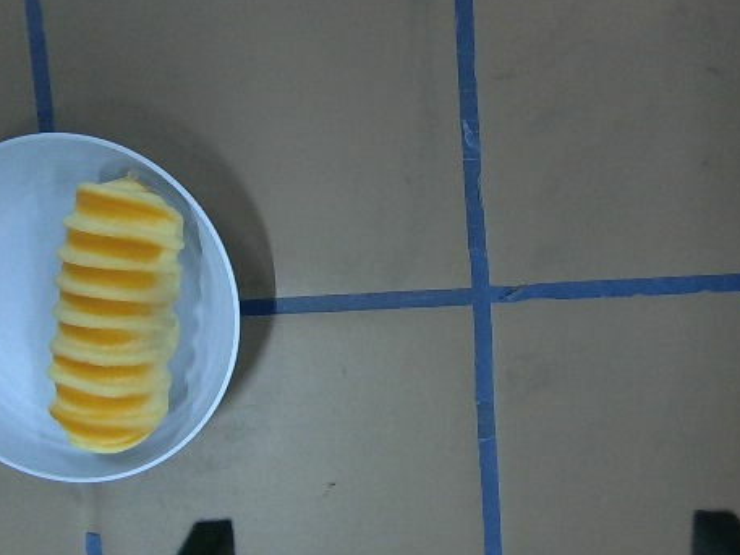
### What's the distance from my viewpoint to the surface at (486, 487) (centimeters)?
Its depth is about 43.9 centimeters.

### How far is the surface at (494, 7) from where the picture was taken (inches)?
15.7 inches from the camera.

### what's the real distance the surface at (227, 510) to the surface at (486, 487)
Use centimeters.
Close to 15.7 centimeters.

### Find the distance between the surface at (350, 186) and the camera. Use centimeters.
Close to 42.4 centimeters.

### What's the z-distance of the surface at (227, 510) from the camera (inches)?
18.3 inches from the camera.

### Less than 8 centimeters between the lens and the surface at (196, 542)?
no

